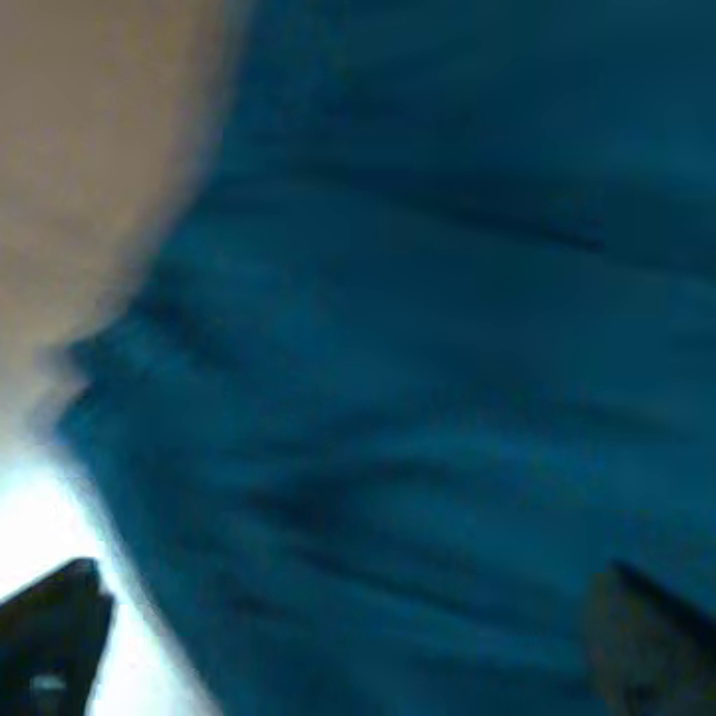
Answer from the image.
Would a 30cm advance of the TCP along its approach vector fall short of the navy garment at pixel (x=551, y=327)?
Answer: no
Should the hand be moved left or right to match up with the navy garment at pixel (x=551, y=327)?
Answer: right
